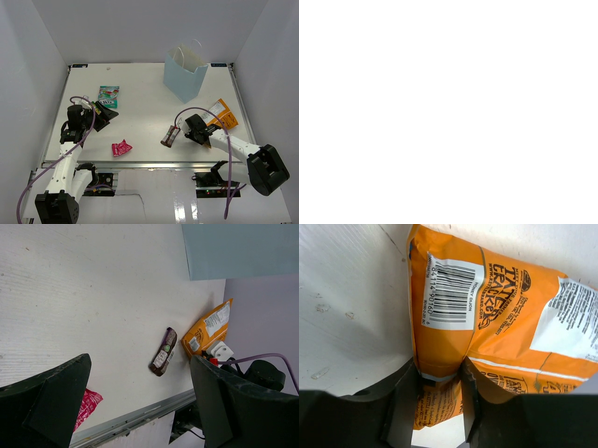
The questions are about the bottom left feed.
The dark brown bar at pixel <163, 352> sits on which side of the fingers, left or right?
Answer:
Right.
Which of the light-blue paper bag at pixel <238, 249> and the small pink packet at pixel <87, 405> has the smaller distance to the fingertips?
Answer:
The small pink packet.
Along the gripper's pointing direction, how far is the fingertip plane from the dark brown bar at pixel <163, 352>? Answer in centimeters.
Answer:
17.6 cm.
